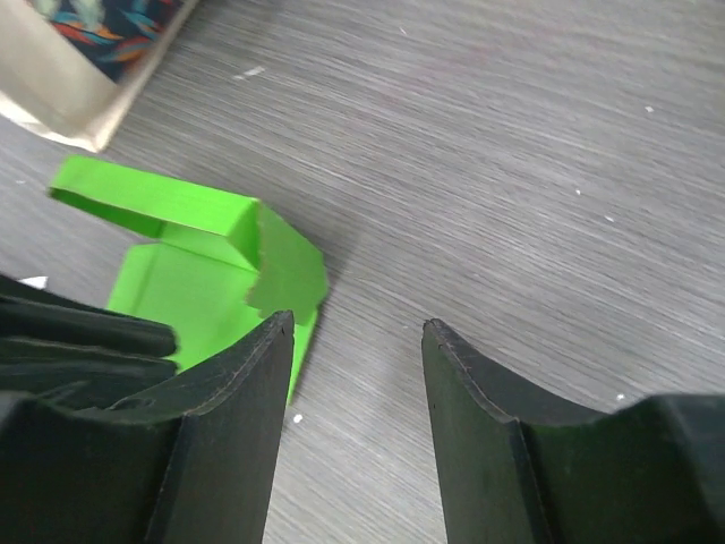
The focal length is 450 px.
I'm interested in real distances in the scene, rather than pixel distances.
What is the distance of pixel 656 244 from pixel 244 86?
27.8 cm

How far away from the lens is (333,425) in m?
0.254

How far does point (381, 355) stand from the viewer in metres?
0.253

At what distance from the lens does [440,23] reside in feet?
0.919

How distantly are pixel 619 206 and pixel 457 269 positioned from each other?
9.0 cm

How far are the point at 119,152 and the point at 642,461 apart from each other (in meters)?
0.384

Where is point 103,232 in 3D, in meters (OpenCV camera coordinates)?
(-0.195, -0.029, 0.329)

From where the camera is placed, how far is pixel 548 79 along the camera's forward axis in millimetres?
254

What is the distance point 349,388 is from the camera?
0.255 metres

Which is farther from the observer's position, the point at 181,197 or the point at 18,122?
the point at 18,122

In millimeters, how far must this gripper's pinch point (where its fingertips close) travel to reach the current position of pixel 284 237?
90

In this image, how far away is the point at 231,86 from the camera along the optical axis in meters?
0.319

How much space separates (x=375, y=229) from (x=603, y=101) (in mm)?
145

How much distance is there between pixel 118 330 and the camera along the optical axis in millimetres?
191

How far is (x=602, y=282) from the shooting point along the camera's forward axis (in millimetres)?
227

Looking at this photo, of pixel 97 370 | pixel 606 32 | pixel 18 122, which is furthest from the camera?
pixel 18 122

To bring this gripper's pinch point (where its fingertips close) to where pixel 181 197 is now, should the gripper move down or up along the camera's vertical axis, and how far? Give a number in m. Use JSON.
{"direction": "up", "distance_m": 0.052}

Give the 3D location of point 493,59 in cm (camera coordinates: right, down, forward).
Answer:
(7.8, -12.8, 26.6)

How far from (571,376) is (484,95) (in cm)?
16.7

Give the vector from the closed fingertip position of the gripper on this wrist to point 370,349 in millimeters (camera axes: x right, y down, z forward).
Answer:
(7, 27, 106)

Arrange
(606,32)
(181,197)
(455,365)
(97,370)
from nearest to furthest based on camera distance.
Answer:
(455,365) < (97,370) < (181,197) < (606,32)

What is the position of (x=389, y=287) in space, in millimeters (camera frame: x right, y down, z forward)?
(14, 9, 259)

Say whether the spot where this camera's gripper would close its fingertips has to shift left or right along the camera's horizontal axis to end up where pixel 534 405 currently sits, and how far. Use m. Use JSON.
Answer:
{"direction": "right", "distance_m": 0.031}

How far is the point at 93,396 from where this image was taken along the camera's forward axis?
0.175 meters

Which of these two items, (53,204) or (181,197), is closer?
(181,197)

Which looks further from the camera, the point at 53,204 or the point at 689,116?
the point at 53,204

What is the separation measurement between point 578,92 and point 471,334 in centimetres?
14.9
